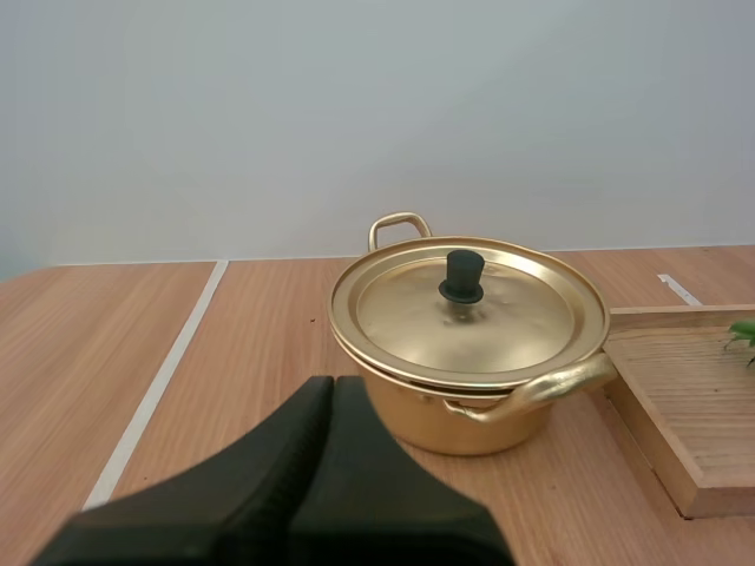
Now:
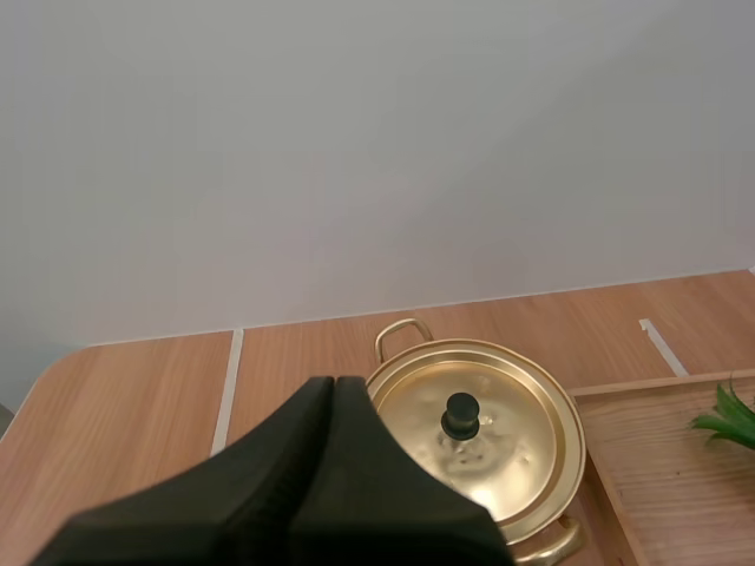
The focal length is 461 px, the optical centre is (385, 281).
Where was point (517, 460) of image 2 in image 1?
[528, 323]
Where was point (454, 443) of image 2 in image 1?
[454, 305]
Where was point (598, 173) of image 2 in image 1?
[613, 104]
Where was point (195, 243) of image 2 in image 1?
[190, 144]
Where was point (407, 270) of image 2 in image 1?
[409, 204]
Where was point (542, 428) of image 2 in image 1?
[557, 304]
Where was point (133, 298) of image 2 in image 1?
[115, 208]
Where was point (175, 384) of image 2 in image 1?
[143, 299]
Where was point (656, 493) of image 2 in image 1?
[693, 406]
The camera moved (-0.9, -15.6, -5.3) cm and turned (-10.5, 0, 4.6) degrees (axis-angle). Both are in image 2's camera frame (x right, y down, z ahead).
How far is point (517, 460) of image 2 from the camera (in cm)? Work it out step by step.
Match in image 1: (528, 323)
Lens distortion: small
Without the rotation = (528, 323) rotated by (10.5, 0, -4.6) degrees = (528, 227)
Parallax in y = 227 - 460 = -233 px
Pixels from centre = 227 - 281 = -54 px
Depth = (focal length * move down - pixels from centre * move ahead) / parallax = (461 * (-15.6) - (-54) * (-5.3)) / (-233) = (-7191.6 - 286.2) / (-233) = -7477.8 / (-233) = 32.1 cm
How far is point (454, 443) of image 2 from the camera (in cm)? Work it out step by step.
Match in image 1: (454, 305)
Lens distortion: small
Without the rotation = (454, 305) rotated by (10.5, 0, -4.6) degrees = (453, 215)
Parallax in y = 215 - 443 = -228 px
Pixels from centre = 215 - 281 = -66 px
Depth = (focal length * move down - pixels from centre * move ahead) / parallax = (461 * (-15.6) - (-66) * (-5.3)) / (-228) = (-7191.6 - 349.8) / (-228) = -7541.4 / (-228) = 33.1 cm
